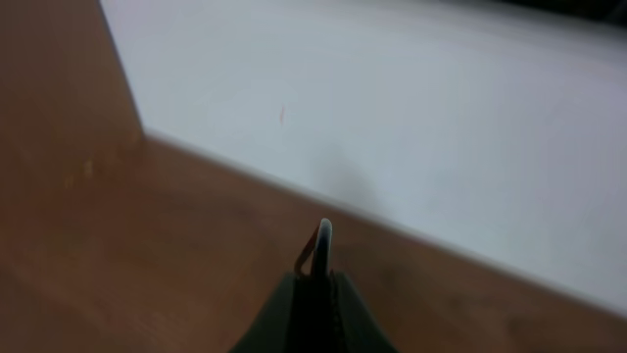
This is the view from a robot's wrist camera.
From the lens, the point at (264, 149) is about 620 mm away.
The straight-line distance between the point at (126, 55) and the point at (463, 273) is 742 mm.
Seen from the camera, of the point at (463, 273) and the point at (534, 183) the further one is the point at (463, 273).
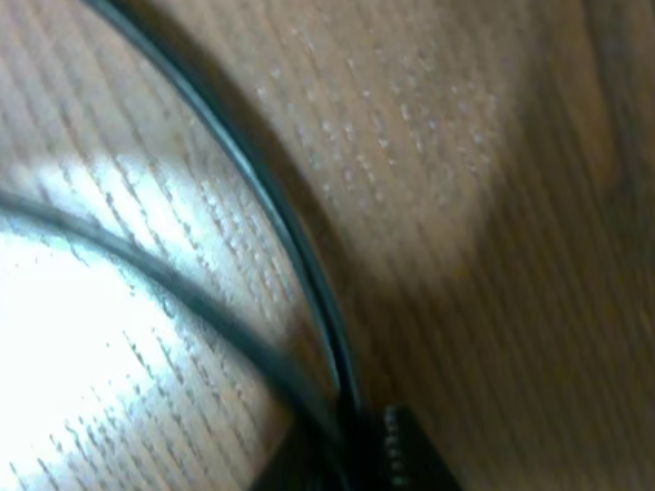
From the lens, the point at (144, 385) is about 96 mm away.
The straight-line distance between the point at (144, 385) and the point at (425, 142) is 69 mm.
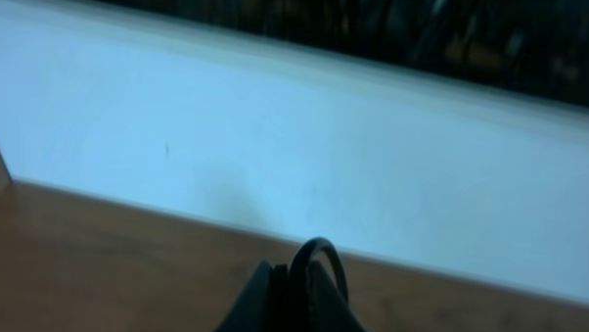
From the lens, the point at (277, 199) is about 619 mm away.
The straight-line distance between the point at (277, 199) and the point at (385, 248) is 248 mm.
